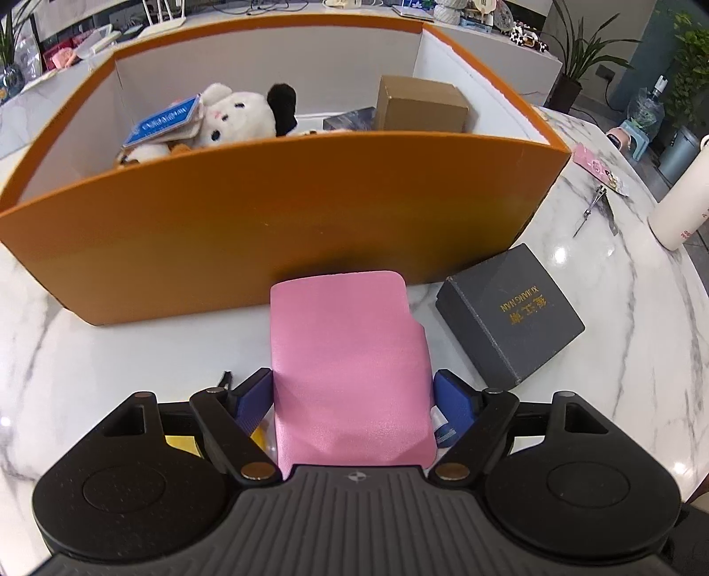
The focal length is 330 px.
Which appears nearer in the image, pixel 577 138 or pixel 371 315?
pixel 371 315

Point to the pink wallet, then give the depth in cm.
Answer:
(349,367), 14.0 cm

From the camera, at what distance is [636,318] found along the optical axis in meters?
0.232

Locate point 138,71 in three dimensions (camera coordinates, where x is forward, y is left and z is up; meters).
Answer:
(0.201, 0.200, 0.207)

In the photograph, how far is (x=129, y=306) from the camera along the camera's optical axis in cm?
16.6

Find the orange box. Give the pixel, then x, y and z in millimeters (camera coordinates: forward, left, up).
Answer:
(275, 231), at (144, 36, 29)

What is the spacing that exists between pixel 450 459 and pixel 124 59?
359mm

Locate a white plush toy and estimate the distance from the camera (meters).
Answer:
[234,118], 0.193 meters

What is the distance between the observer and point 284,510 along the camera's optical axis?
0.050m

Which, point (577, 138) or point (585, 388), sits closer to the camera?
point (585, 388)

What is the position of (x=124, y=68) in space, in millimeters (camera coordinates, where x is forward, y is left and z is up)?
(190, 212, 208)

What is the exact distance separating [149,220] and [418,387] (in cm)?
13.5

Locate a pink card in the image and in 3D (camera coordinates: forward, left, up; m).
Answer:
(600,170), at (0.346, -0.343, 0.176)

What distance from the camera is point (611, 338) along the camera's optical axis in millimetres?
217

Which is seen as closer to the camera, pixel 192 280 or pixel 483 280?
pixel 192 280

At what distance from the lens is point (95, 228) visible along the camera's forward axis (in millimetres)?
109

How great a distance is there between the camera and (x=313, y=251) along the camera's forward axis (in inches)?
6.40

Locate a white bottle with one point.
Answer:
(680, 208)

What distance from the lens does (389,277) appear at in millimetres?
165

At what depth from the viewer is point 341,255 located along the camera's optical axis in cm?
17.1

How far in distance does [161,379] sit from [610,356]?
328 mm

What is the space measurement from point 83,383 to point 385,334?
0.655 ft

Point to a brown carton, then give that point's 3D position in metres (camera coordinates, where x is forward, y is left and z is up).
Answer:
[421,103], at (0.197, -0.045, 0.132)
